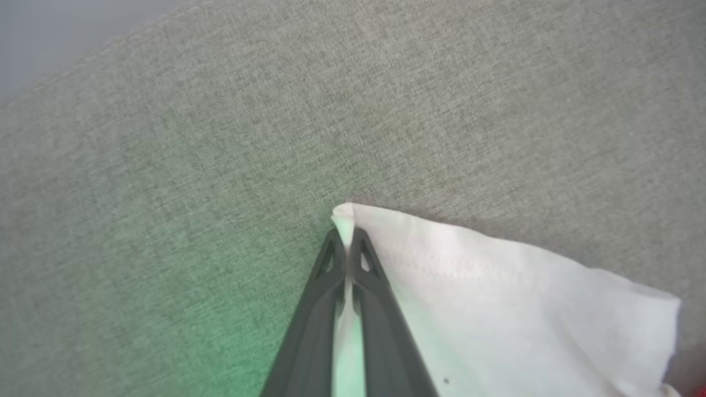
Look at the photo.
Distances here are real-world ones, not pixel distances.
range point [638, 211] to point [607, 206]:
14 mm.
point [607, 206] distance from lens:
97 mm.
point [631, 60] depth from viewpoint:
98 mm.
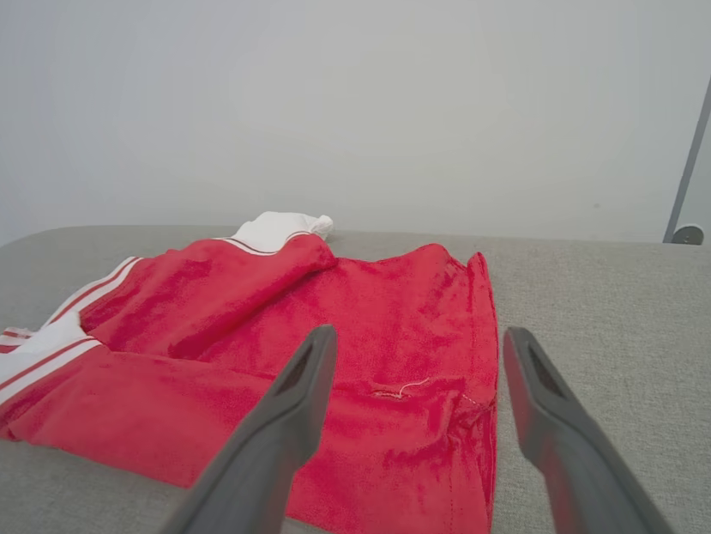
range point [27, 259] to point [624, 386]:
663 mm.
point [653, 299] distance from lens:
310 mm.
point [466, 343] depth from viewpoint:
293 mm.
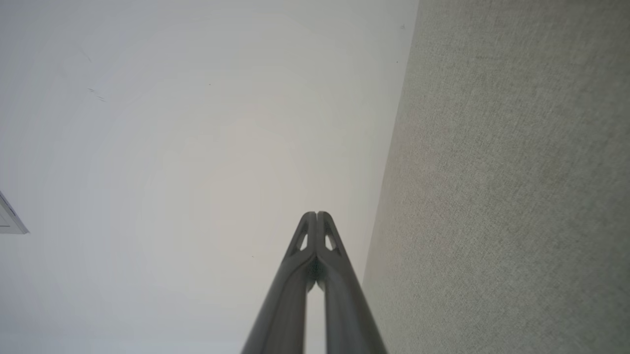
range point [75, 213] to point [480, 237]:
792 mm.
point [563, 162] distance from lens:
114 mm.
point [193, 252] depth from viewpoint:
642 mm.
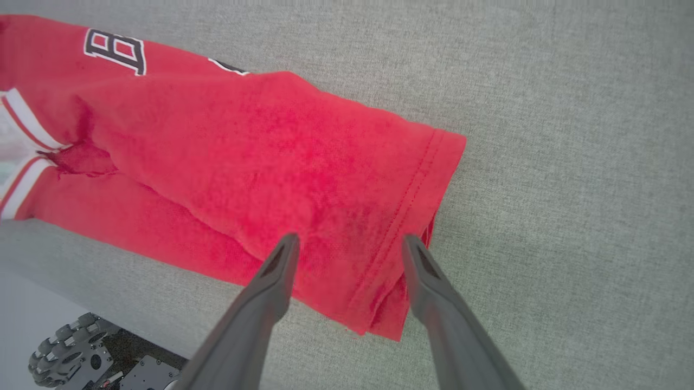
range point [608, 76] to point [570, 250]:
103 mm.
point [152, 81] distance from lens:
172 mm.
point [608, 76] depth from viewpoint:
145 mm.
